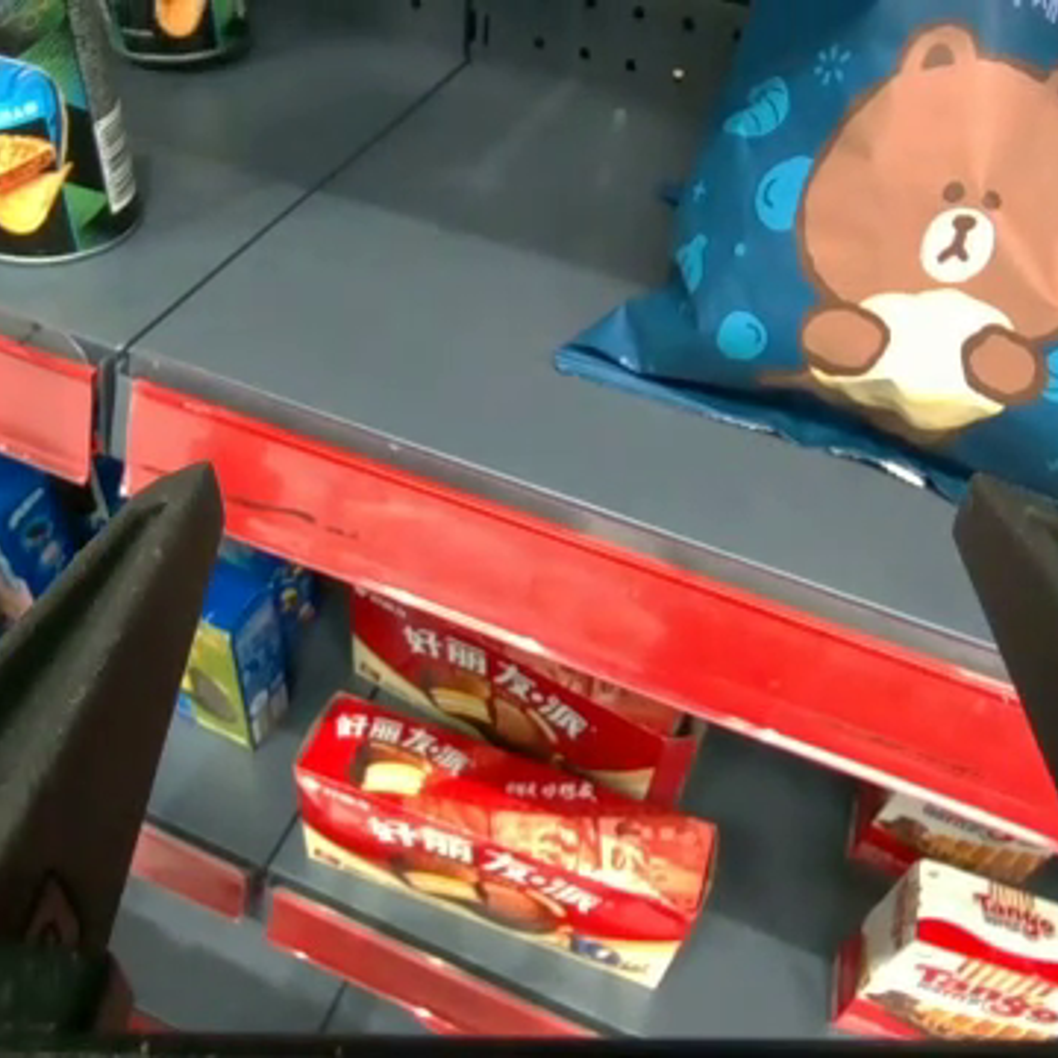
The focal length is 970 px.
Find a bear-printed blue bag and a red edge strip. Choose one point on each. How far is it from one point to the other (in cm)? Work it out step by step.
Bear-printed blue bag: pixel (1018, 189), depth ≈ 23.9 cm
Red edge strip: pixel (783, 677), depth ≈ 26.7 cm
Gap across the image ≈ 13.6 cm
Depth gap = 26.7 - 23.9 = 2.8 cm
Distance = √(gap across the image² + depth gap²) = √(13.6² + 2.8²) = 13.9 cm
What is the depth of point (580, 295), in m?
0.354
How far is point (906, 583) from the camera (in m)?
0.264
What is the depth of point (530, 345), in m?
0.331
